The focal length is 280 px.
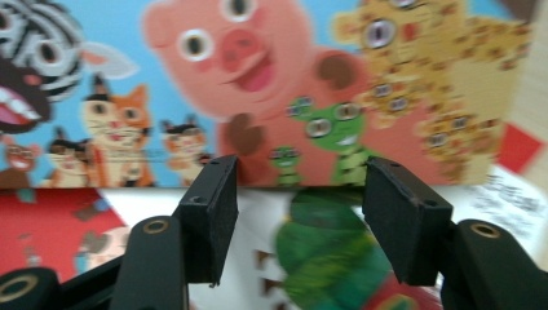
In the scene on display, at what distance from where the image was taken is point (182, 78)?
3.32 inches

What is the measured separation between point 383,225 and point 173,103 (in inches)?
2.81

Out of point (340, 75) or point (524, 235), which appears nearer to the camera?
point (340, 75)

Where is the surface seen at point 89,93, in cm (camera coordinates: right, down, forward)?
(-5.7, -1.9, 8.6)

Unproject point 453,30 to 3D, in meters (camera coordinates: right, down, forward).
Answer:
(0.059, -0.041, 0.091)

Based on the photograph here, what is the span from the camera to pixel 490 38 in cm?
9.4

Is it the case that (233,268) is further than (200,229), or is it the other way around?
(233,268)

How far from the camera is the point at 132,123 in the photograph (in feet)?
0.294

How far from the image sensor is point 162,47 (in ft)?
0.265

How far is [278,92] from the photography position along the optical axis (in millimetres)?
86

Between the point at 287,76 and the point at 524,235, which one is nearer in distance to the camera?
the point at 287,76

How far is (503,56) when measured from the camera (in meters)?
0.097

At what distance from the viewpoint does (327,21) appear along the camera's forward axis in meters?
0.079

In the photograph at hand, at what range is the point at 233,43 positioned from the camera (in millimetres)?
81

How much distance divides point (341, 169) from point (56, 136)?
0.094m

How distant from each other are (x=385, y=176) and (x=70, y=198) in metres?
0.134

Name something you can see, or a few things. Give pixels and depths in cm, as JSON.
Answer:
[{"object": "red picture book", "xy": [58, 226], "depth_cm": 12.0}, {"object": "light-blue cover", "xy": [259, 83], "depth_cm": 8.5}]
